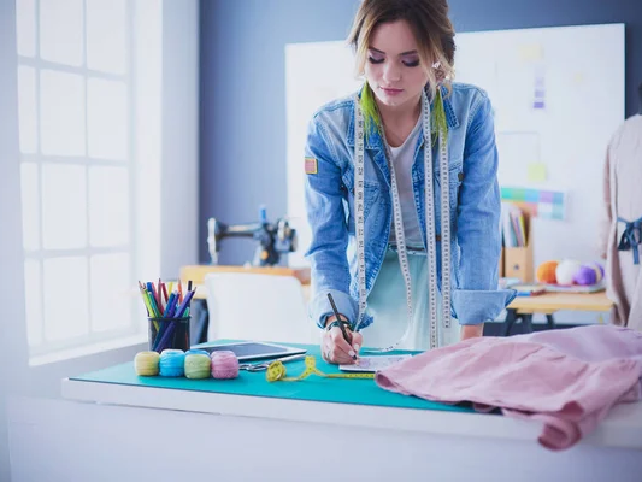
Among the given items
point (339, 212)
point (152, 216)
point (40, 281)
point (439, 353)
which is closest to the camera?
point (439, 353)

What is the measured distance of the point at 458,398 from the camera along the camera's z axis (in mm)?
1299

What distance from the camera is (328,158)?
78.8 inches

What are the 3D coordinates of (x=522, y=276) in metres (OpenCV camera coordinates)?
(0.92, 0.16, 3.83)

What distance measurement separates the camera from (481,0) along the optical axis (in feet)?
14.3

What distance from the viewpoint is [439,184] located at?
6.56 feet

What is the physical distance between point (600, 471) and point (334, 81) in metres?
3.67

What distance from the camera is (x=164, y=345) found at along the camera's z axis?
5.69ft

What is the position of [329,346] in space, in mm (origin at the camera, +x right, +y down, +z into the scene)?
(17, 213, 1686)

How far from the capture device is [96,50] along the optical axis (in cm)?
422

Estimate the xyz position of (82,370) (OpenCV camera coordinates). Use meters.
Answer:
(-1.11, 0.60, 3.86)

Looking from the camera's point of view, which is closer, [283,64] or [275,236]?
[275,236]

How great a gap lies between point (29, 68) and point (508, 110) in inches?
92.6

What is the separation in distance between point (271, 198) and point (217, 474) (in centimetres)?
345

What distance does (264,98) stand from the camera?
4.81m

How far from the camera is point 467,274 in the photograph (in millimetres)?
1953

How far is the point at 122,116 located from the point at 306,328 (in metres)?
1.91

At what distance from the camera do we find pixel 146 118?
14.9 feet

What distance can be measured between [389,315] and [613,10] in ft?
9.00

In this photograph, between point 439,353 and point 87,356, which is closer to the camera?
point 439,353

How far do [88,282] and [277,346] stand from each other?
2513 millimetres

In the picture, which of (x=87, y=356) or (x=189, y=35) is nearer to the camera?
(x=87, y=356)

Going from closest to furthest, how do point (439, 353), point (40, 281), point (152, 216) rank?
point (439, 353) < point (40, 281) < point (152, 216)
